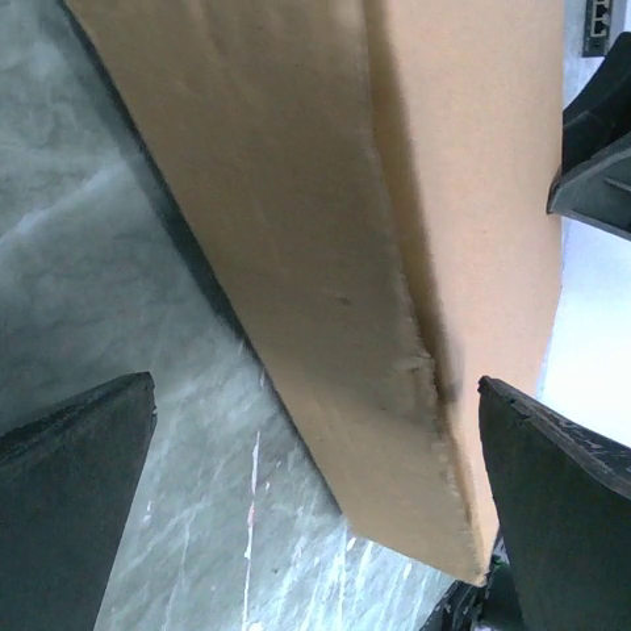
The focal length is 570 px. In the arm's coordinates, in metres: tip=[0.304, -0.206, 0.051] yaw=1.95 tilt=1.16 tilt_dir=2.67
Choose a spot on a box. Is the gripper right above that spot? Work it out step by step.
Box: at (346, 118)
Spot straight below the gripper: (197, 360)
Error right in the image ≈ -0.025 m (measured in the arm's xy plane; from this camera angle, the point appears right of the landing spot)
Error up in the image ≈ 0.064 m
Image right, in the arm's axes = (cos(yaw), sin(yaw)) = (cos(1.95), sin(1.95)) = (-0.370, 0.929)
Image up, in the arm's axes = (-sin(yaw), cos(yaw)) = (-0.929, -0.370)
Move = error right × image right + error up × image up = -0.025 × (-0.370, 0.929) + 0.064 × (-0.929, -0.370) = (-0.050, -0.047) m
Target = tip + move = (0.304, -0.206) + (-0.050, -0.047) = (0.254, -0.253) m
Distance to move = √((-0.050)² + (-0.047)²) = 0.069 m
Lined up (within 0.02 m)? 0.069 ≥ 0.02, so no
